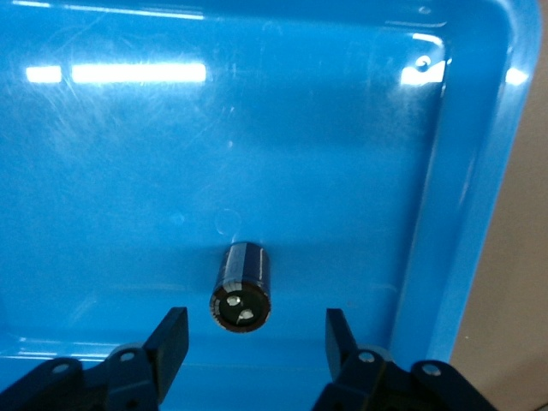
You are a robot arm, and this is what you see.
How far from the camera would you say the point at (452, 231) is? 7.0 inches
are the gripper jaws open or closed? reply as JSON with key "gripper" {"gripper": "open"}
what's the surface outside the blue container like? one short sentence It's a plain brownish surface.
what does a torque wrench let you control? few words How tightly a fastener is turned
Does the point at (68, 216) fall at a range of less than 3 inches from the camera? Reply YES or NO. NO
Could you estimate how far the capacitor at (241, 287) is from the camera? 6.3 inches
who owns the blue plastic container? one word Unknown
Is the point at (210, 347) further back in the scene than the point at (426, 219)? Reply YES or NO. YES
